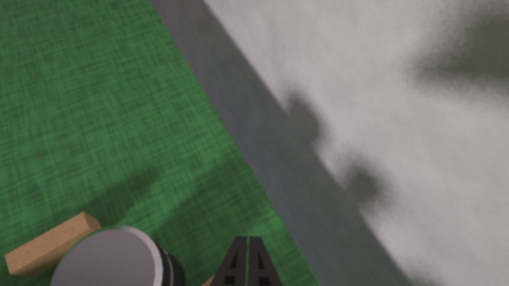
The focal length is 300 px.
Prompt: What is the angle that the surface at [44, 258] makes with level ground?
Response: approximately 89°

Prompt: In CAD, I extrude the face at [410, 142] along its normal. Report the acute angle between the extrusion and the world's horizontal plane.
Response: approximately 0°

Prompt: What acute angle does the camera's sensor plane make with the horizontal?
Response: approximately 29°

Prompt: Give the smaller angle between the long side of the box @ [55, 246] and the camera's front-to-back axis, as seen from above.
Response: approximately 51°

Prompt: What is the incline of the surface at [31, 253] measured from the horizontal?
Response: approximately 0°

